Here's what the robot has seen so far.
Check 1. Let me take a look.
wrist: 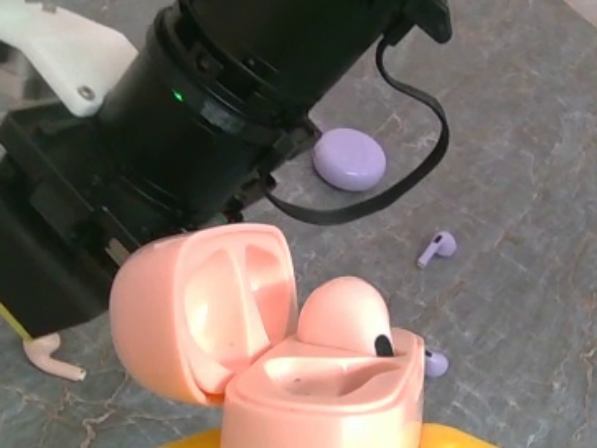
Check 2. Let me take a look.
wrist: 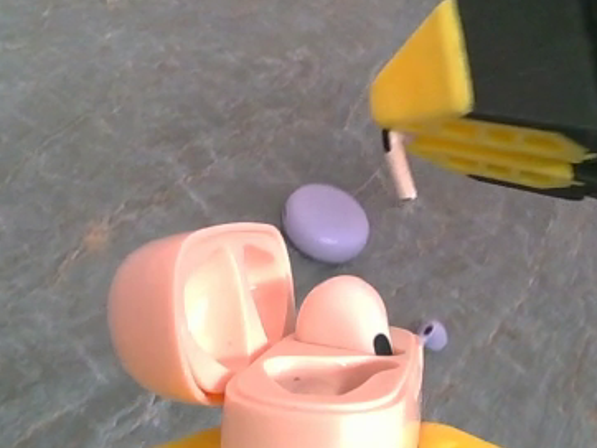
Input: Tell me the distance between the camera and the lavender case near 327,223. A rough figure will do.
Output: 0.35 m
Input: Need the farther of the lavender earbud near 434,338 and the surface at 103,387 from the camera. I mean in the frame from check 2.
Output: the lavender earbud near 434,338
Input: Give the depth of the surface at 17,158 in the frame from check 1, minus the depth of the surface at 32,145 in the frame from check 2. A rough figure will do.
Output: -0.12 m
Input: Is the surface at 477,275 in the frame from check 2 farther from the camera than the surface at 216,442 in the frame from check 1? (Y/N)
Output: Y
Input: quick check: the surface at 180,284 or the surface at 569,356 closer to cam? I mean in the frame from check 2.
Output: the surface at 180,284
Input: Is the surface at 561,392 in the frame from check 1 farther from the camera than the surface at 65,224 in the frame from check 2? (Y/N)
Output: Y
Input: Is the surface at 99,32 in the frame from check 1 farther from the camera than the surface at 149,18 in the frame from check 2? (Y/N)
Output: N
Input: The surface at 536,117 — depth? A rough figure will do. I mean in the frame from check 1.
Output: 0.56 m
